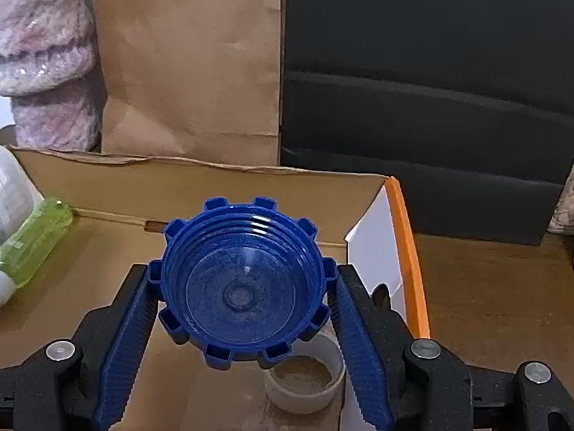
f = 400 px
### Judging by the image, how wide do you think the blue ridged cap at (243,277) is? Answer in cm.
4.9 cm.

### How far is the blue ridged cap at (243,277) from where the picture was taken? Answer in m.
0.113 m.

